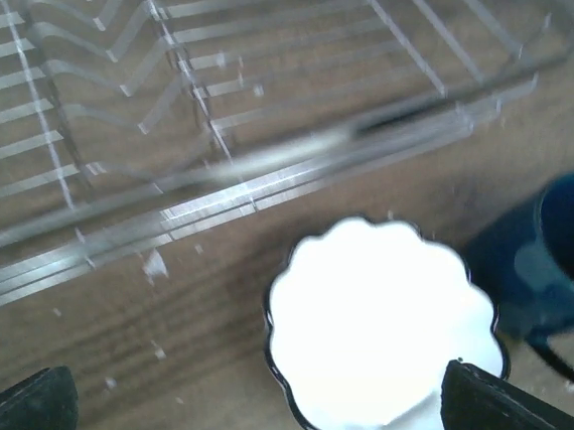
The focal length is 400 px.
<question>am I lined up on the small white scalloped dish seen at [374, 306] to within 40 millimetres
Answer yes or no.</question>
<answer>no</answer>
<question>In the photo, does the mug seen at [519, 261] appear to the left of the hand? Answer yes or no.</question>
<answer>no</answer>
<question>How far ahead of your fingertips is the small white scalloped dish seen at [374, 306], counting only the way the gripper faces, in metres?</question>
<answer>0.133</answer>
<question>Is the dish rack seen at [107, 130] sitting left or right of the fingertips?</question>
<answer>left</answer>
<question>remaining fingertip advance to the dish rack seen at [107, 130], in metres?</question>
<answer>0.241</answer>
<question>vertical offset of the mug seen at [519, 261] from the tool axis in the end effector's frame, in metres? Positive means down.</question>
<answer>0.034</answer>
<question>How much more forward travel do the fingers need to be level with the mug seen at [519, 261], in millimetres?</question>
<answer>133</answer>
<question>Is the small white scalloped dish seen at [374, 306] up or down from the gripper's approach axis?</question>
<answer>down</answer>
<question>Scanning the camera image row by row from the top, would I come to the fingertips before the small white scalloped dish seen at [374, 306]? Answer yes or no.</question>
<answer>no</answer>
